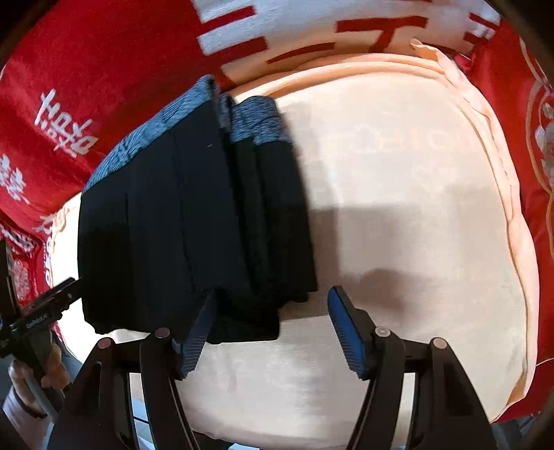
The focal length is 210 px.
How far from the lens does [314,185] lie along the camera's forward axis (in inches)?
6.01

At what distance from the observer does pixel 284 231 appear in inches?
5.41

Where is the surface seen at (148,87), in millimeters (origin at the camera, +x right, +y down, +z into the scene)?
(-140, -166, 164)

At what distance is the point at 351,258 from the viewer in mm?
140

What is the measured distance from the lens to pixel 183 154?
0.14 meters

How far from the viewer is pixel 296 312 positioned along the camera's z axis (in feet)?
0.49

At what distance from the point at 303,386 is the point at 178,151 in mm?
208

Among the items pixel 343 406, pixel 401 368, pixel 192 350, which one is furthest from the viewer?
pixel 343 406

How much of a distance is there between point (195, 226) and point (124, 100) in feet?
0.66

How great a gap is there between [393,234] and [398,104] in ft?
0.37

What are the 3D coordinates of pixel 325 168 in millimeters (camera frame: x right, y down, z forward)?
(39, -50, 150)

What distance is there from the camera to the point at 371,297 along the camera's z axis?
13.2 cm

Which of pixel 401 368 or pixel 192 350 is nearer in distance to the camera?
pixel 401 368

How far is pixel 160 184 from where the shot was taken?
14.5 cm

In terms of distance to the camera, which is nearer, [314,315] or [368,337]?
[368,337]

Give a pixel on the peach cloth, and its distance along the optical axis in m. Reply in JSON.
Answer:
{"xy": [399, 208], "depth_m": 0.130}

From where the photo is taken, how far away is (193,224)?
0.453 ft

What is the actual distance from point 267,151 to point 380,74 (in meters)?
0.14

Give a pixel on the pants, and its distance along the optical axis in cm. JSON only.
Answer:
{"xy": [193, 215], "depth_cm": 13.9}
